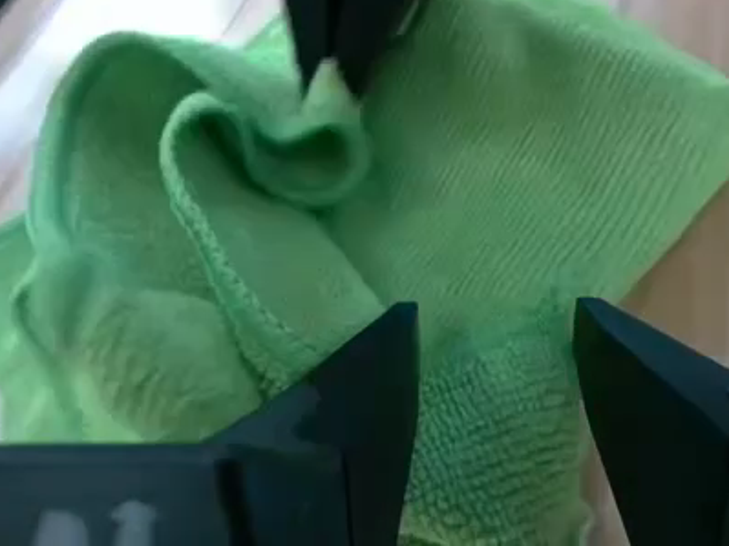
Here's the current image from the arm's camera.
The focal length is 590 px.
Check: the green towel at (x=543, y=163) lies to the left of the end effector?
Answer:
no
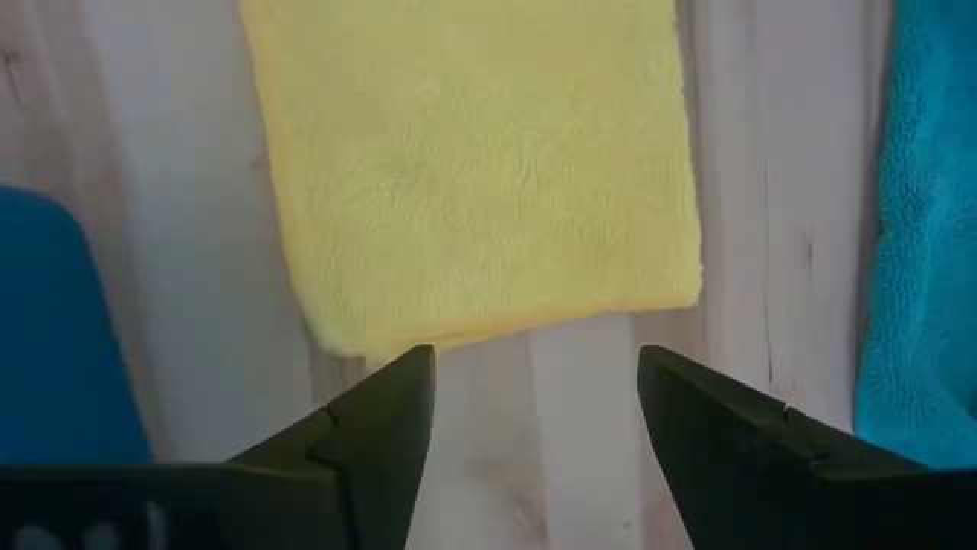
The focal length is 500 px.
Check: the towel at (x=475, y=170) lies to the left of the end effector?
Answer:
yes
